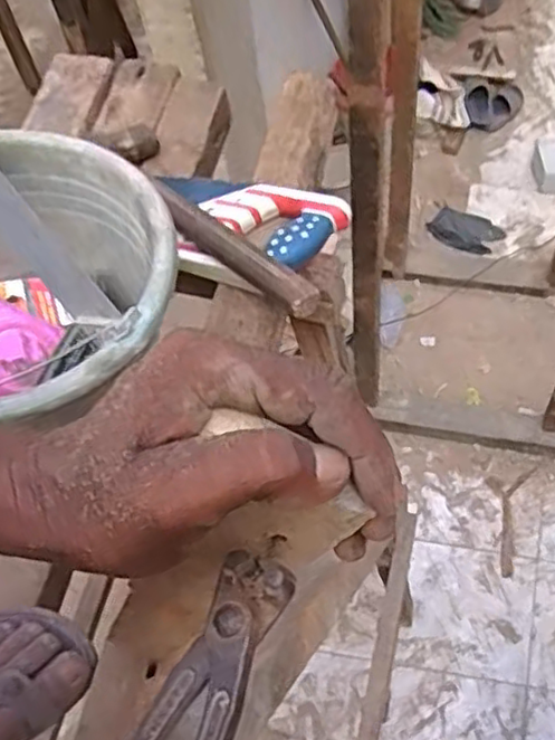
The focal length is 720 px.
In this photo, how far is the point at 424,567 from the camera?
2.004 m

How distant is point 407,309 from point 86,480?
7.589ft

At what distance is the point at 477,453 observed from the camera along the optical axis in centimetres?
217.6

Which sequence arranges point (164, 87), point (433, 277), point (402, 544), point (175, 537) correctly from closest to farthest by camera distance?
point (175, 537) → point (164, 87) → point (402, 544) → point (433, 277)

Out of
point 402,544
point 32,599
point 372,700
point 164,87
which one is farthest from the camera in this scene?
point 402,544

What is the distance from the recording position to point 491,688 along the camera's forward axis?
1.781 m

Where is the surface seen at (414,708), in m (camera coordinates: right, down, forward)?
(0.368, 0.911, 1.774)

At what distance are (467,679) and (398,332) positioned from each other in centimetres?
115.2

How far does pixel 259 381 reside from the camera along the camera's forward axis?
8.98 inches

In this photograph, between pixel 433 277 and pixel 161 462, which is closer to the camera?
pixel 161 462

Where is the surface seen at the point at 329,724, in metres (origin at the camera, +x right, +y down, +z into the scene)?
(0.138, 0.945, 1.775)

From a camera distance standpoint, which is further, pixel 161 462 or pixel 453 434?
pixel 453 434

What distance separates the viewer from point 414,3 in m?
1.852

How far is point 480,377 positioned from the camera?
2313 millimetres

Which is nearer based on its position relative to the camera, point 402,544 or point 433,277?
point 402,544

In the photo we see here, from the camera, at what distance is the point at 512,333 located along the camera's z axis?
7.862ft

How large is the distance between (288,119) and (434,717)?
1564mm

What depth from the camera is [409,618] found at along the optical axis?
1.920m

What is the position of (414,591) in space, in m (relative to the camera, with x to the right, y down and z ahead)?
(0.400, 0.645, 1.965)

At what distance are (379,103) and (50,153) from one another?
913mm

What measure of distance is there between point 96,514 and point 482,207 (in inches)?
105.76

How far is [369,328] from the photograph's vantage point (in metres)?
1.958

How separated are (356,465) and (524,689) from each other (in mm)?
1863
